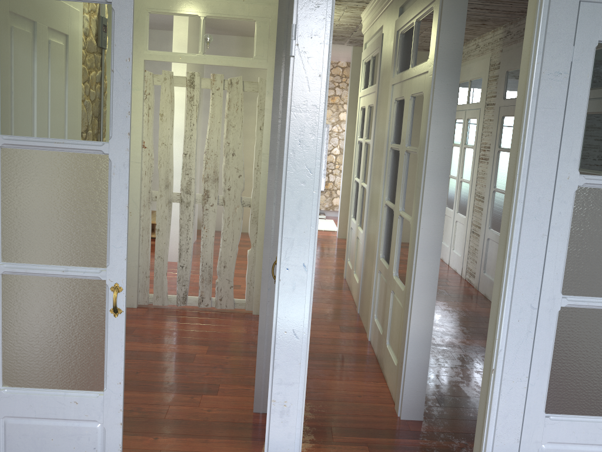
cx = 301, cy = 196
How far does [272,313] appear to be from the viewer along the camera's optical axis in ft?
9.99

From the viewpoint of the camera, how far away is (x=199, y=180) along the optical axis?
8.12 m

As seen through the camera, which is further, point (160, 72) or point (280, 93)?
point (160, 72)

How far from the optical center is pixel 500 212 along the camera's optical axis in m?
5.53

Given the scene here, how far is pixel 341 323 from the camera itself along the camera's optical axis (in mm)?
4663

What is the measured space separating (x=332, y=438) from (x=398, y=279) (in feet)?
3.63

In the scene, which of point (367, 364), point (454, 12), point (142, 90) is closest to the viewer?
point (454, 12)

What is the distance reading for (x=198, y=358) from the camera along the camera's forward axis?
12.4 ft

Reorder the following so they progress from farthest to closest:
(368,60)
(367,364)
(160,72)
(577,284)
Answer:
1. (160,72)
2. (368,60)
3. (367,364)
4. (577,284)

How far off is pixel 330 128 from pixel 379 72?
5439 mm

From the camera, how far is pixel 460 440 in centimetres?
299

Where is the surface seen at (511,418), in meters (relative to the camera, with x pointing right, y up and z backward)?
(0.76, -0.80, -1.88)

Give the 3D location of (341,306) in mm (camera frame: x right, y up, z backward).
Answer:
(396, -1075, -5115)

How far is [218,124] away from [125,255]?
114 inches

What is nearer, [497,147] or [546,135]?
[546,135]

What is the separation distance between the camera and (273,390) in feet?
6.03

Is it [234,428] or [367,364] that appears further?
[367,364]

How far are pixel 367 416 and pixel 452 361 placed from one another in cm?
116

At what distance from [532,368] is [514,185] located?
2.17ft

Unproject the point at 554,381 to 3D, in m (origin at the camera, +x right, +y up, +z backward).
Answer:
(0.92, -0.67, -1.89)

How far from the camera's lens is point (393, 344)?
3541mm

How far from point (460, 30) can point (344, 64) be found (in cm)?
726

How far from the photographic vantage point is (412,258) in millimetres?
3081
